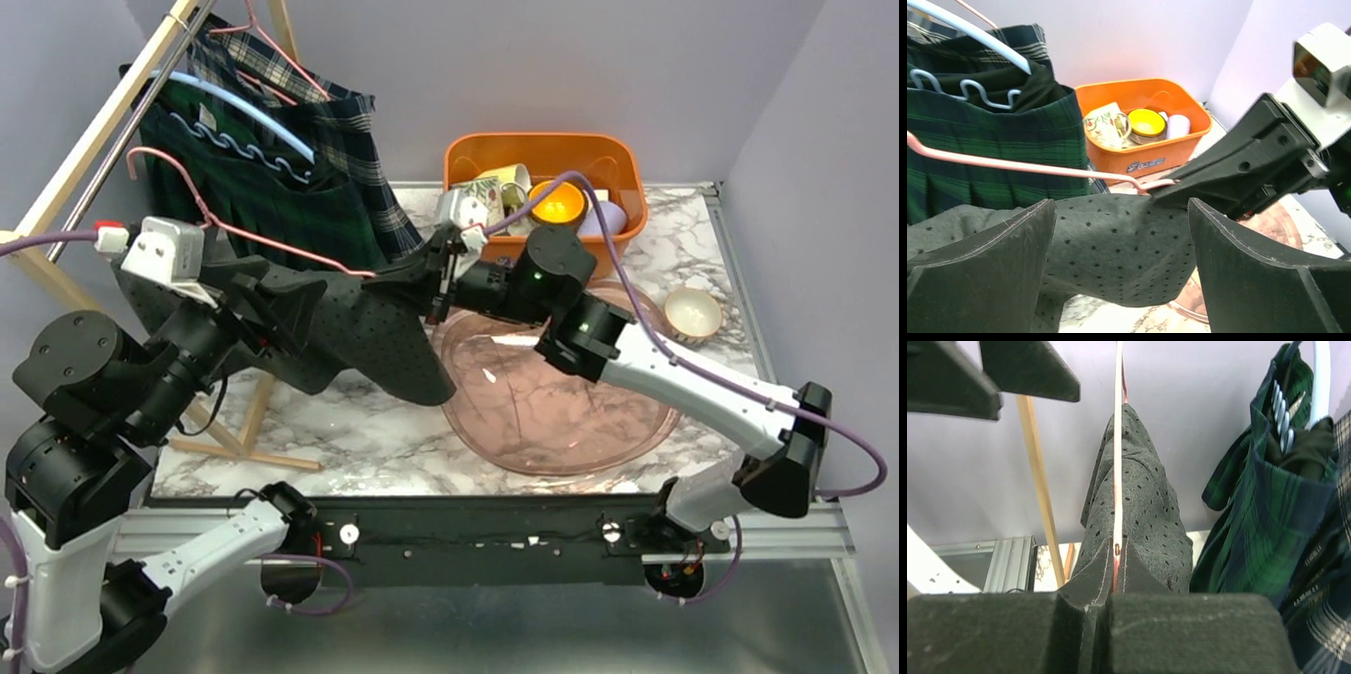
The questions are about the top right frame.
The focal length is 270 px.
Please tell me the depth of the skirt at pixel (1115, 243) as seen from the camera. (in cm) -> The camera is 24 centimetres from the skirt at pixel (1115, 243).
